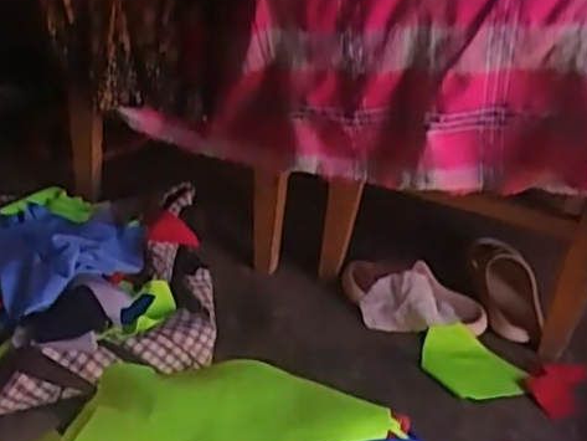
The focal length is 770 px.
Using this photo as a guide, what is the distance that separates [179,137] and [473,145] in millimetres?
435

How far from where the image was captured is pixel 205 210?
139.9cm

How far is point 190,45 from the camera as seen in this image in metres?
1.076

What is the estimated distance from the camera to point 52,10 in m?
1.168

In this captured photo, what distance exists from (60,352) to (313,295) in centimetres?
39.0

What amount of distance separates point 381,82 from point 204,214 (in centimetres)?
58.5

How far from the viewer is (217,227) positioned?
1.424 meters

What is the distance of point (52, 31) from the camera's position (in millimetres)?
1204

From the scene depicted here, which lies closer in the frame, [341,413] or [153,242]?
[341,413]

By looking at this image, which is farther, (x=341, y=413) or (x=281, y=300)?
(x=281, y=300)

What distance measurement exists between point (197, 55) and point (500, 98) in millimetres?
416

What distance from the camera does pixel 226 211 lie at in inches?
54.34

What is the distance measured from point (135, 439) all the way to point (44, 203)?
0.817 m

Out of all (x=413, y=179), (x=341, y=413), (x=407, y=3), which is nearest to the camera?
(x=341, y=413)

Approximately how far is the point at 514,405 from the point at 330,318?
0.904 ft

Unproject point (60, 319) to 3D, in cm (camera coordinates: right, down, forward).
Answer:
(-31.4, 13.4, 101.3)

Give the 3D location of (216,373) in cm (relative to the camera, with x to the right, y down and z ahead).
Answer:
(-5.5, 10.8, 54.6)

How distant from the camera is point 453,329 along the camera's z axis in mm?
1182

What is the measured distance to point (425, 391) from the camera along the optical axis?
1.088 m

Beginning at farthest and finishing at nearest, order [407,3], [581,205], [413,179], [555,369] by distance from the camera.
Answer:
[555,369], [581,205], [413,179], [407,3]

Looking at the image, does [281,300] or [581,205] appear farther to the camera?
[281,300]

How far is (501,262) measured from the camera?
1255mm

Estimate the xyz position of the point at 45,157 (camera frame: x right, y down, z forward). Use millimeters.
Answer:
(-471, -120, 1421)
